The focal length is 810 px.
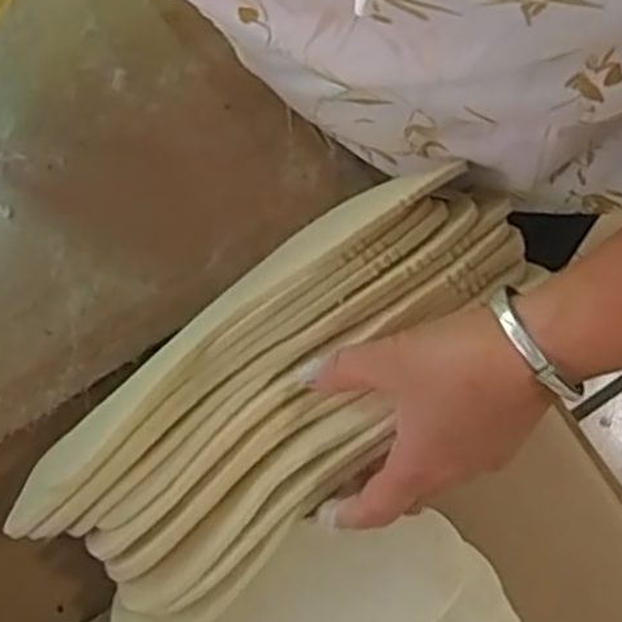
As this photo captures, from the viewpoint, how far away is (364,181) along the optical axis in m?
0.507

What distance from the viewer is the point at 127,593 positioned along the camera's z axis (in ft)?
1.390

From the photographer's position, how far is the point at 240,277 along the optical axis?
492mm

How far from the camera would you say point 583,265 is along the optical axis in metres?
0.332

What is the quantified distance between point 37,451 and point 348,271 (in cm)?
22.3

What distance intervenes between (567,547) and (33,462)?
1.053 ft

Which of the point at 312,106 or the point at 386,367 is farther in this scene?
the point at 312,106

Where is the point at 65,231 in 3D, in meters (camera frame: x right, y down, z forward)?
(-0.152, -0.049, 0.503)

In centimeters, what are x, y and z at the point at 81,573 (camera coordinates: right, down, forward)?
(-13.6, 15.5, 47.3)

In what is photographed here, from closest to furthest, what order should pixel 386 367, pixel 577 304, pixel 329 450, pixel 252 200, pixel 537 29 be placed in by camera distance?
1. pixel 537 29
2. pixel 577 304
3. pixel 386 367
4. pixel 329 450
5. pixel 252 200

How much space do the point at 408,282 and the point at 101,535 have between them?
0.211m

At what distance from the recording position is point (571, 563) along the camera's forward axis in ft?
1.530

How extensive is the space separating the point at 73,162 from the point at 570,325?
0.332m

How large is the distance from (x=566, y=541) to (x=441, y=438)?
17.7cm

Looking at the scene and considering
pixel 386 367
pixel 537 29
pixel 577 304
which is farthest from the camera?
pixel 386 367

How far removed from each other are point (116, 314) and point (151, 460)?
0.108 meters

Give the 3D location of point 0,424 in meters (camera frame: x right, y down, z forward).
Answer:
(-0.184, 0.067, 0.479)

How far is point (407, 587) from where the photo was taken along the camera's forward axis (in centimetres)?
43.3

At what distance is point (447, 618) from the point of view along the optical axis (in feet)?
1.385

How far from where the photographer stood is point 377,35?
28.7 cm

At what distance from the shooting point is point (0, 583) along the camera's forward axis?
47.4cm

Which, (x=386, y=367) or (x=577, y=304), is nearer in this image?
(x=577, y=304)
